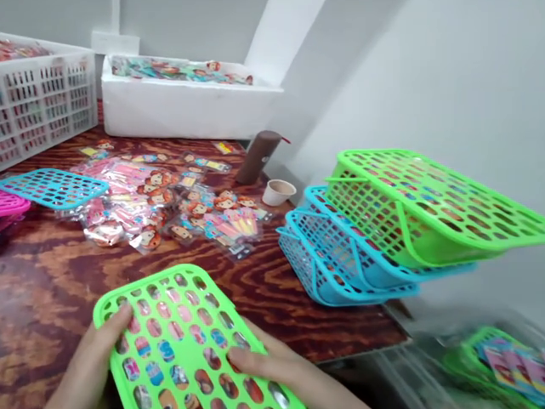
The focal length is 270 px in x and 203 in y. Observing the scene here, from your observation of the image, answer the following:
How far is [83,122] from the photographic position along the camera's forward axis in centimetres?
67.1

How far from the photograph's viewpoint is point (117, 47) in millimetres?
740

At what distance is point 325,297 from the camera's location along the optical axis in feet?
1.695

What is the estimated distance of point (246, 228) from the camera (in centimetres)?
61.4

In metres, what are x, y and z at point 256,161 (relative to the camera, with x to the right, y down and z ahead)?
(-0.037, -0.144, 0.687)

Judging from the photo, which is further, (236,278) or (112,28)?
(112,28)

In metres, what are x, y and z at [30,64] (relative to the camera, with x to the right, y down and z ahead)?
(-0.485, -0.389, 0.381)

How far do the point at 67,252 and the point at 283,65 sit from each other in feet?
3.195

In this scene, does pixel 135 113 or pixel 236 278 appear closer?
pixel 236 278

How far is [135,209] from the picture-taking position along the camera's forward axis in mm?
507

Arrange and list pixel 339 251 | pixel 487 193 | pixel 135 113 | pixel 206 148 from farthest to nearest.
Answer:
pixel 206 148, pixel 135 113, pixel 339 251, pixel 487 193

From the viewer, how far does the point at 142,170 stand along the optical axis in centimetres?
55.5

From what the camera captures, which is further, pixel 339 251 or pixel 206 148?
pixel 206 148

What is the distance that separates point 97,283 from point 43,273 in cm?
9.4

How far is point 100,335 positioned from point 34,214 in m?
0.366

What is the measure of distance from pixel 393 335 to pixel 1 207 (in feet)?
2.392

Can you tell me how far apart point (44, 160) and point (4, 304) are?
46.0 cm

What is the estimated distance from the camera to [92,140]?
0.669m

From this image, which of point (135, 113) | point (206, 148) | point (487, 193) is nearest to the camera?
point (487, 193)

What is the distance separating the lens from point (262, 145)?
660 millimetres

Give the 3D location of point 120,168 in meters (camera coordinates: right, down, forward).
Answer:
(-0.340, -0.105, 0.540)

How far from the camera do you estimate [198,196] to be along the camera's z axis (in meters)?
0.631

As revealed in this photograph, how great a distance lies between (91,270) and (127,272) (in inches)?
2.48
